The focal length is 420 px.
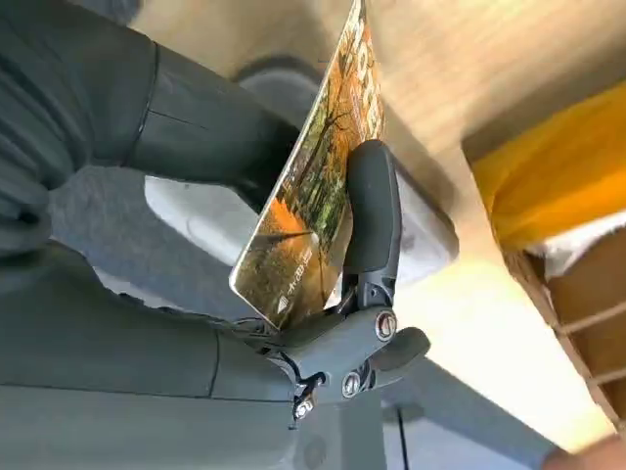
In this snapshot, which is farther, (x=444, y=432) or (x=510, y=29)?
(x=444, y=432)

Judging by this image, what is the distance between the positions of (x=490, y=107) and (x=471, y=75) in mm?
18

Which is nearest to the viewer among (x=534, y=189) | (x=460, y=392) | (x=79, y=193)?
(x=534, y=189)

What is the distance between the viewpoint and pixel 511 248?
141mm

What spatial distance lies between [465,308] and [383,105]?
0.164 metres

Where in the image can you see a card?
(313, 210)

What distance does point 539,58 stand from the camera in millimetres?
157

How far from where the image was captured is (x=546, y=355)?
0.328 m

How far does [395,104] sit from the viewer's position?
17.3 centimetres

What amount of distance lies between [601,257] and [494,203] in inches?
1.61

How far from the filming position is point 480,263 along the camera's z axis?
0.246 metres

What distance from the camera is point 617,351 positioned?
0.474ft

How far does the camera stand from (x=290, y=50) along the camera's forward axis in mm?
163

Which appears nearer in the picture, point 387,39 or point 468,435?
point 387,39

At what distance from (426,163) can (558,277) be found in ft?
0.250

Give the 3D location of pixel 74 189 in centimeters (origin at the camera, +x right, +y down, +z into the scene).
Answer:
(-65.1, -12.5, 120.3)

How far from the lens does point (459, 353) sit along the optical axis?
1.041 feet

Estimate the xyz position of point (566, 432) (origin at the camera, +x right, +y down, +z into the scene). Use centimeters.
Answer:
(28.1, 21.9, 44.5)
